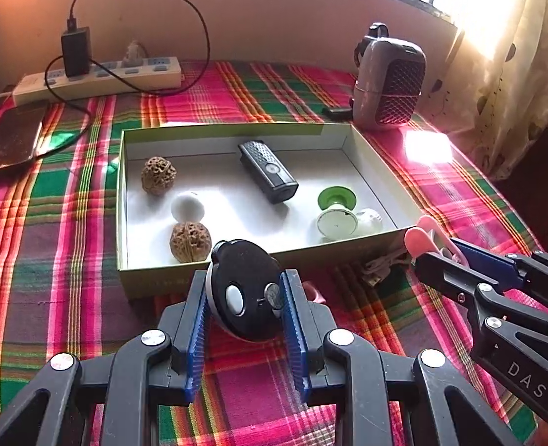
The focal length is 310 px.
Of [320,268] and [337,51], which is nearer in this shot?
[320,268]

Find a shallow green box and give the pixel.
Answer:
(145, 278)

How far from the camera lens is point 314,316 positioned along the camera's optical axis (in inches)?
3.57

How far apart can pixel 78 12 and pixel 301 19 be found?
0.40m

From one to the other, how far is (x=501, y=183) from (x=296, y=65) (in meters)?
0.69

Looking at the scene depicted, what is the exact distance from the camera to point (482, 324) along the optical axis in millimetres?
98

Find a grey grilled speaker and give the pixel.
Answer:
(391, 82)

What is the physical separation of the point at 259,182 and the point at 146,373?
0.691 feet

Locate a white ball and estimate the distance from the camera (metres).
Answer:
(188, 206), 0.215 metres

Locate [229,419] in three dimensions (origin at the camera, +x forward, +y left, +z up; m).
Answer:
(0.145, 0.022, -0.112)

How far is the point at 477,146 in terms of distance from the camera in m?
0.71

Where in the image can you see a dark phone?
(11, 142)

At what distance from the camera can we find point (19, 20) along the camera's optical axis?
11.14 inches

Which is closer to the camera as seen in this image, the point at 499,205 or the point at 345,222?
the point at 345,222

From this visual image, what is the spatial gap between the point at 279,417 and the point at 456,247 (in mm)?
143

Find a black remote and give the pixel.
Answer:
[269,172]

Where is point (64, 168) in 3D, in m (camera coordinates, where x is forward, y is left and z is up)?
(0.240, 0.201, 0.049)

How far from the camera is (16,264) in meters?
0.17

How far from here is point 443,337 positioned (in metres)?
0.21

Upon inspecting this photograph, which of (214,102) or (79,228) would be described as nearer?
(79,228)

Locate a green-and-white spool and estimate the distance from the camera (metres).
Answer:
(336, 211), 0.228 metres

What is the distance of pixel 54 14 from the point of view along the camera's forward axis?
12.26 inches

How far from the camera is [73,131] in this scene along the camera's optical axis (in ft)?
0.93
